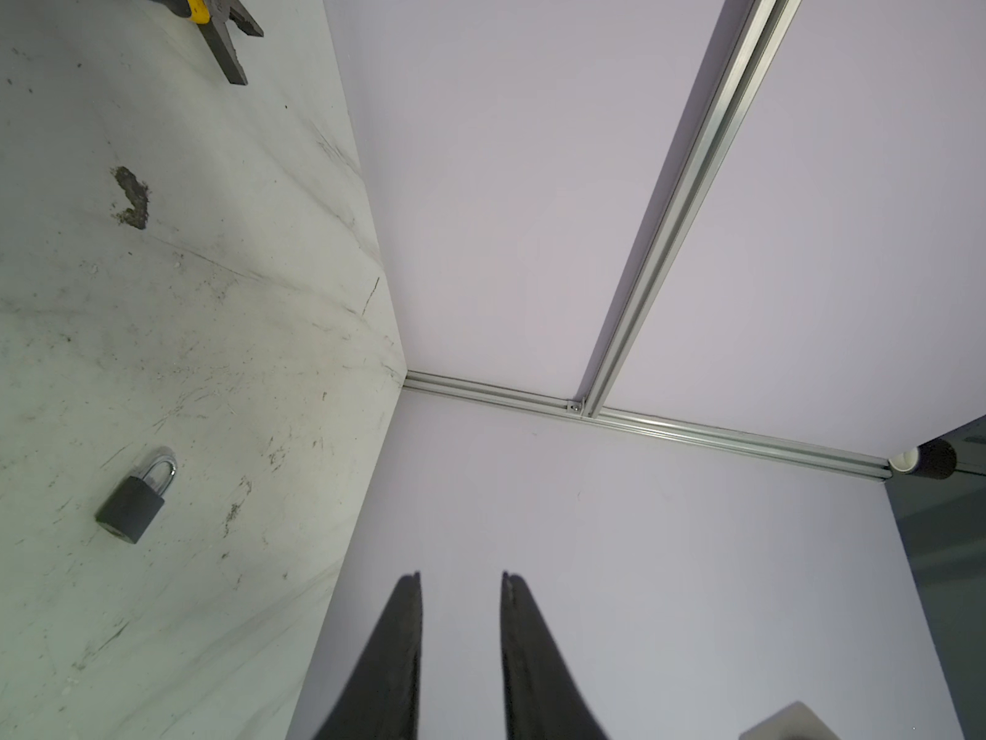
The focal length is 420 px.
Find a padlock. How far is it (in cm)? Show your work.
Location: (126, 515)
Opposite edges: (124, 480), (161, 506)
Size in the image = √((161 - 124)² + (506 - 480)²) = 45 px
Physical size ≈ 2.9 cm
Distance = focal length × physical size / size in the image = 420 × 2.9 / 45 = 27.1 cm
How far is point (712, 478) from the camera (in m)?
0.796
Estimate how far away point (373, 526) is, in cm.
76.5
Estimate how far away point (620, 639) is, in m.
0.672
